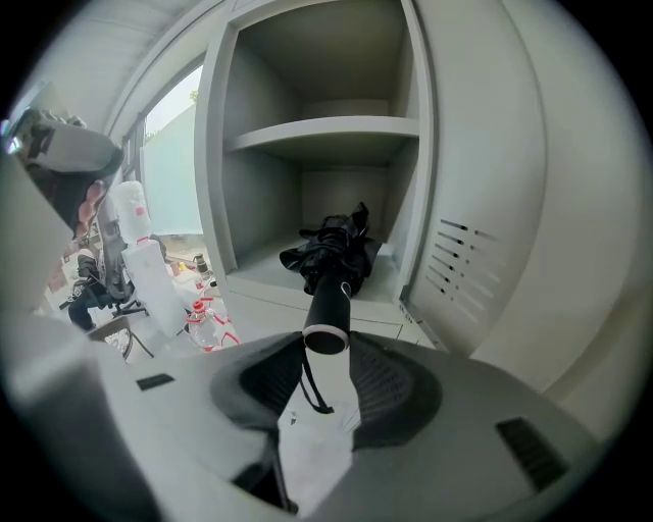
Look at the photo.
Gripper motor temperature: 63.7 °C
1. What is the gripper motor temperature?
The gripper motor temperature is 63.7 °C.
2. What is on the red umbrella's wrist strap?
The umbrella is black, not red, and nothing can be seen on its strap.
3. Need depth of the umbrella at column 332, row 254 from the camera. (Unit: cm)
That's 14.5 centimeters.
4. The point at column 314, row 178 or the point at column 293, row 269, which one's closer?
The point at column 293, row 269 is closer to the camera.
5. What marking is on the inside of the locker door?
It has rows of short, slanted vent slots.
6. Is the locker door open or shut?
The locker door is open.
